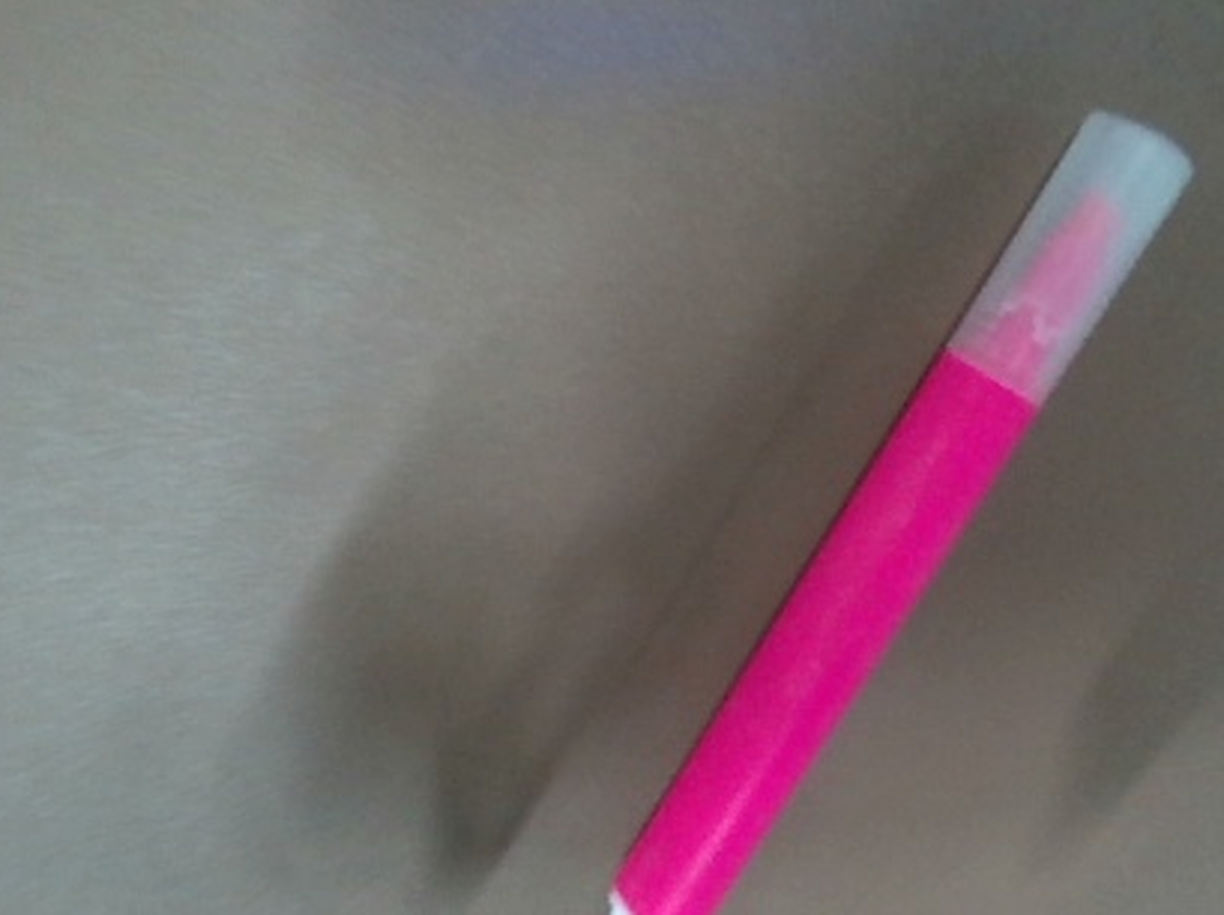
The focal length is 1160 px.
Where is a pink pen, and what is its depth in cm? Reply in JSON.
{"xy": [1120, 174], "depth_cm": 14.8}
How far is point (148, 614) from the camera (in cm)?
15.6
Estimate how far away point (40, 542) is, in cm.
15.2
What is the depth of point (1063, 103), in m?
0.150
